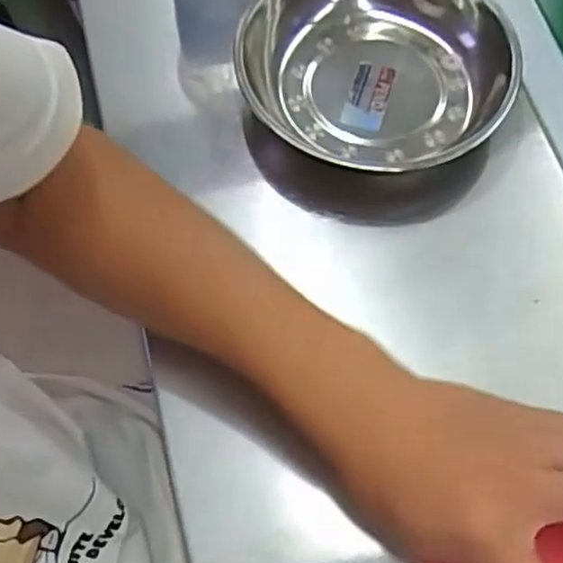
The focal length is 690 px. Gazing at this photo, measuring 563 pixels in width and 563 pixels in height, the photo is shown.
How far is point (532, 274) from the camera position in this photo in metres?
0.436

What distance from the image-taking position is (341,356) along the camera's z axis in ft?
1.109

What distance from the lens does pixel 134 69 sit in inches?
23.56

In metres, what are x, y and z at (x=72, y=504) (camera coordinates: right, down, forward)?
(-0.113, 0.124, 0.378)

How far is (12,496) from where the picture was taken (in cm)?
34.5

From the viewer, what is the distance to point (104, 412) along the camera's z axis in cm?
51.8

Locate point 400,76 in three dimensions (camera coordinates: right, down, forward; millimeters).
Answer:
(90, -146, 514)

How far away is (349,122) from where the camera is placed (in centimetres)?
49.4

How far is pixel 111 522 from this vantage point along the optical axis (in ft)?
1.323

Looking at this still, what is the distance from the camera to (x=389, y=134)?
0.485 m

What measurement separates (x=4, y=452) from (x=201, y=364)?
0.110 m

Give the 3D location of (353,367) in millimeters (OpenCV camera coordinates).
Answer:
(37, 44, 335)

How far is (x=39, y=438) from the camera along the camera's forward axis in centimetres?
34.9
